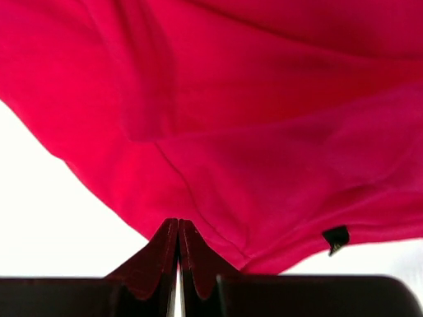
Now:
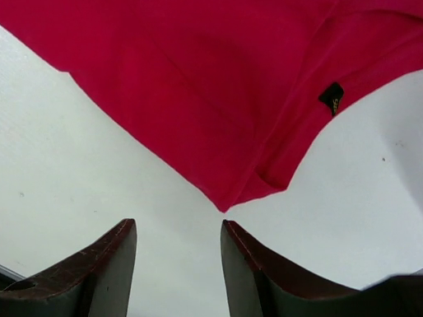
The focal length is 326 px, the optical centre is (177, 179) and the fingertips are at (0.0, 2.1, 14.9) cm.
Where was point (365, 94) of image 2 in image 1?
[370, 241]
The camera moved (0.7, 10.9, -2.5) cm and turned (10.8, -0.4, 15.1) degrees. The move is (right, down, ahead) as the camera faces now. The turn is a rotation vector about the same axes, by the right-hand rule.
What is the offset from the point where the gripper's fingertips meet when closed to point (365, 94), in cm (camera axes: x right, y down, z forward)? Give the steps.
Same point in image 1: (370, 241)
Lens distortion: small
Corrected for the turn = (370, 241) rotated by (-10.8, 0.4, -15.1) degrees = (399, 251)
Parallax in y = 251 − 94 = 157 px
Pixels from centre = 251 − 179 = 72 px
Depth = (focal length × move down − pixels from centre × move ahead) / parallax = (326 × 10.9 − 72 × (-2.5)) / 157 = (3553.4 − (-180)) / 157 = 3733.4 / 157 = 23.8 cm
Right of the camera ≈ 14.0 cm
Down from the camera ≈ -6.3 cm
Offset = (right, down, depth) − fingertips = (14.0, -6.3, 23.8) − (0.0, 2.1, 14.9) = (14.0, -8.4, 8.9) cm
Between the fingers? no
